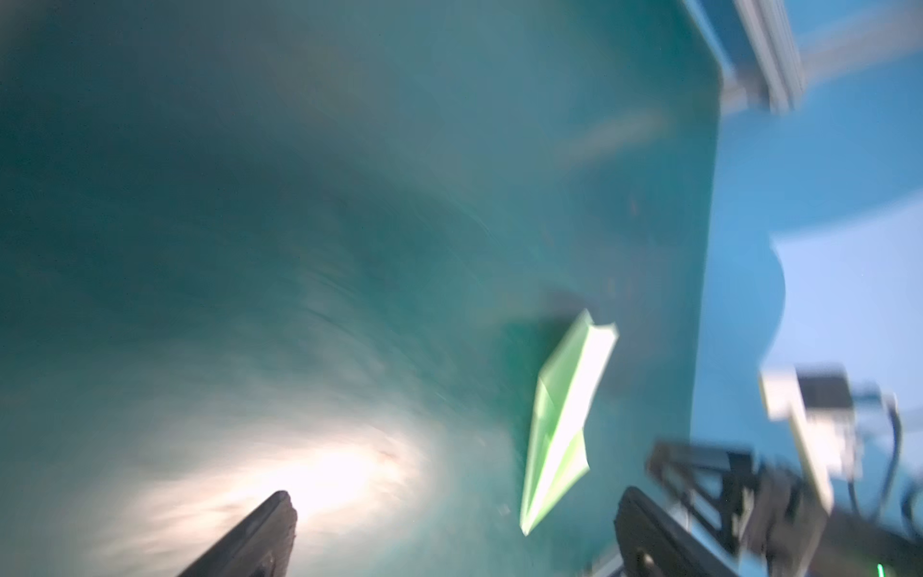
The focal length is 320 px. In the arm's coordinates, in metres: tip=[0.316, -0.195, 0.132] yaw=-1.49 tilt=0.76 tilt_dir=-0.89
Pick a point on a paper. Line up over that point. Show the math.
Paper: pixel (572, 371)
Where the gripper would land: (325, 383)
Offset right in the image: about 0.201 m
Offset up in the image: about -0.020 m (measured in the arm's xy plane; from this camera angle, the point appears above the landing spot)
Image right, in the arm's axes = (cos(yaw), sin(yaw)) = (cos(-1.49), sin(-1.49)) = (0.081, -0.997)
Image up, in the arm's axes = (-sin(yaw), cos(yaw)) = (0.997, 0.081)
Move = offset right * image right + offset up * image up = 0.201 * (0.081, -0.997) + (-0.020) * (0.997, 0.081) = (-0.004, -0.202) m
Target = tip + move = (0.316, -0.195) + (-0.004, -0.202) = (0.312, -0.397) m
Length of the move = sqrt((-0.004)^2 + (-0.202)^2) = 0.202 m
Lined up already (within 0.02 m)? 0.202 >= 0.02, so no
